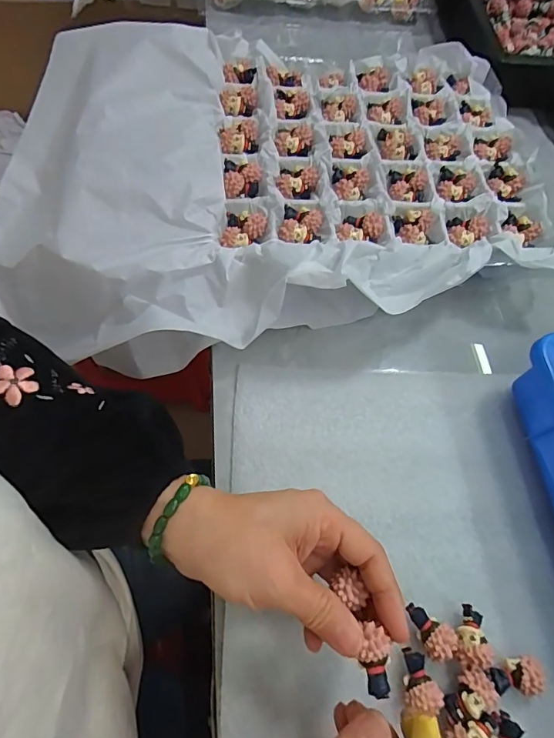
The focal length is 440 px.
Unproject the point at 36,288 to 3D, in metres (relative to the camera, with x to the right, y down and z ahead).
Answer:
(-0.177, -0.060, 0.321)

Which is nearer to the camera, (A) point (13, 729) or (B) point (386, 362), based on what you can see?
(A) point (13, 729)

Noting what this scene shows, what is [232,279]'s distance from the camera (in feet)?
1.049

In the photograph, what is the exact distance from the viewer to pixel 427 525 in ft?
0.991

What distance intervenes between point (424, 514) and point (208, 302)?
215 millimetres

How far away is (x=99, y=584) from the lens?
0.264 metres

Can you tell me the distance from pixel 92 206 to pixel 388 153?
24.8 cm

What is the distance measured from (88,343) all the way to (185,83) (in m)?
0.237

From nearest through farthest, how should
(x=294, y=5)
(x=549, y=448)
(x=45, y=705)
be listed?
(x=45, y=705) < (x=549, y=448) < (x=294, y=5)

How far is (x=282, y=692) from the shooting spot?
0.259 m

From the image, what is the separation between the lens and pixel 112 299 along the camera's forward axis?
1.021 ft

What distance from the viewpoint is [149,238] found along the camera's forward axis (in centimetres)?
31.0

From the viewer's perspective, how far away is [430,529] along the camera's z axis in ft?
0.989

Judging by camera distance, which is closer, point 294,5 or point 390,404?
point 390,404

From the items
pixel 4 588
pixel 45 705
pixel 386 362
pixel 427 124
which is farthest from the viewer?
pixel 427 124

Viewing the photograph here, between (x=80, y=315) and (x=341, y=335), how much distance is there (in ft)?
0.665

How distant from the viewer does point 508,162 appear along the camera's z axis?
0.381 meters

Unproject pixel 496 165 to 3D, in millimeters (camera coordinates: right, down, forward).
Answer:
(195, -181, 378)

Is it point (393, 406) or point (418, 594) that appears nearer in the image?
point (418, 594)

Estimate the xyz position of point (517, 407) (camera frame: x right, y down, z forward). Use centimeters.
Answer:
(18.7, 2.9, 33.9)

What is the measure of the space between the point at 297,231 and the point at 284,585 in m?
0.239

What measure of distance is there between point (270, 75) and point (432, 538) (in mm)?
411

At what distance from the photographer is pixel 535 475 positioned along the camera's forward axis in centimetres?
32.1
